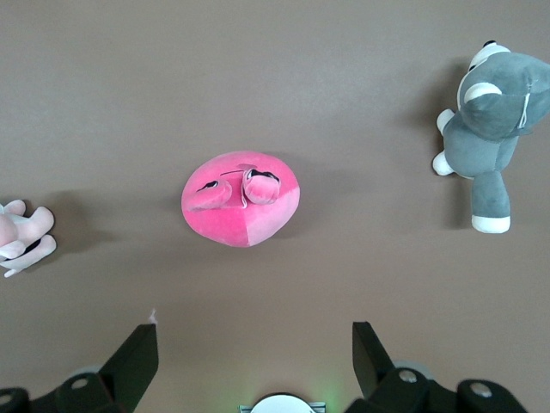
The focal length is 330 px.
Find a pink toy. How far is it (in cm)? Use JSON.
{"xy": [239, 198], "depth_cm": 45.4}
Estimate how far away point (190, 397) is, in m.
0.70
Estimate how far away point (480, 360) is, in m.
0.67
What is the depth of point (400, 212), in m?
0.61
